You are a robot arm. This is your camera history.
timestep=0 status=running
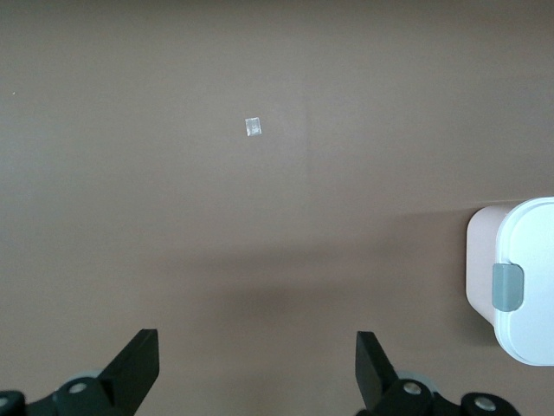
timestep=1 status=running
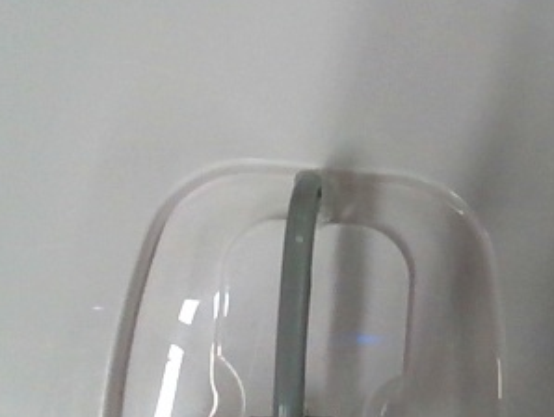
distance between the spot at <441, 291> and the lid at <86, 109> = 0.109 m
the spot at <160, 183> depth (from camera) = 0.200 m
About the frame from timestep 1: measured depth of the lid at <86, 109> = 0.202 m
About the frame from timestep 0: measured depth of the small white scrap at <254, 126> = 0.569 m
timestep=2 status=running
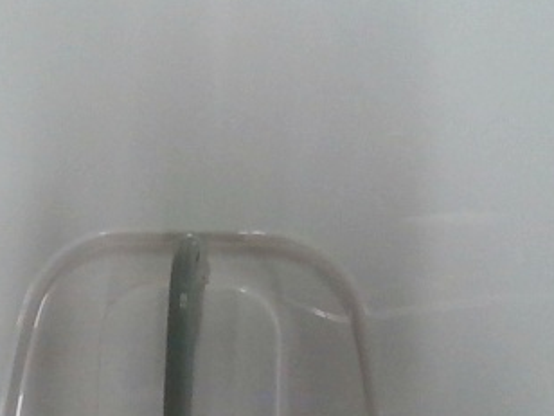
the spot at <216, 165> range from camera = 0.200 m
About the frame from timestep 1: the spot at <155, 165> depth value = 0.201 m
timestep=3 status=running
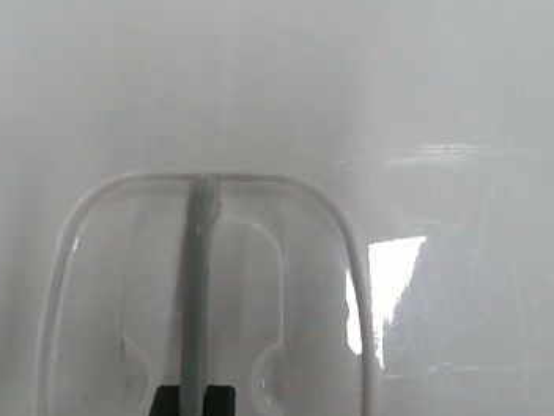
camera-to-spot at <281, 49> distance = 0.195 m
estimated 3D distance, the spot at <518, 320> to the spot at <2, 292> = 0.153 m
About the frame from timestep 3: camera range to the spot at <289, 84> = 0.194 m
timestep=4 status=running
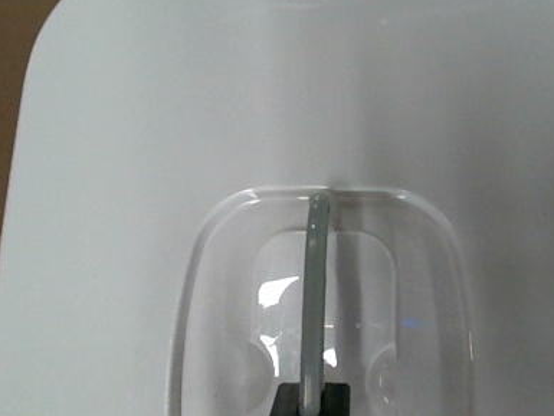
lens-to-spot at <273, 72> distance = 0.209 m
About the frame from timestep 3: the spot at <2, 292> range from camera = 0.182 m
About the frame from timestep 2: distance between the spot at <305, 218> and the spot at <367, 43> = 0.052 m
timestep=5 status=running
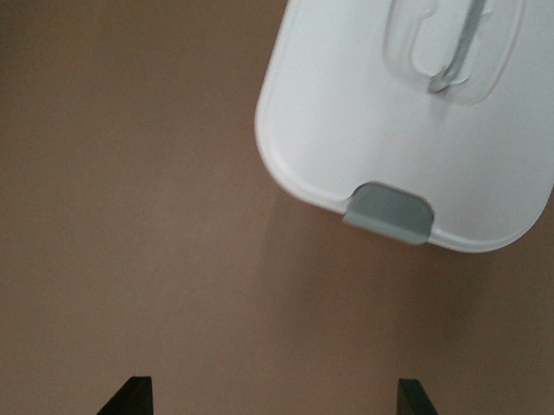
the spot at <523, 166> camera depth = 0.310 m
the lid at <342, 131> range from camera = 0.310 m
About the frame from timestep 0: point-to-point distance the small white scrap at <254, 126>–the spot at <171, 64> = 0.171 m
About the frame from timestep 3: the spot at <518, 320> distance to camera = 0.178 m
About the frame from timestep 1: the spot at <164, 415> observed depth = 0.193 m
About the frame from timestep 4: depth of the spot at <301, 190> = 0.203 m
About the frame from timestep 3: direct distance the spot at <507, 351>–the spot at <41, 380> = 0.138 m
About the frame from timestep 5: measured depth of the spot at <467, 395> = 0.450 m
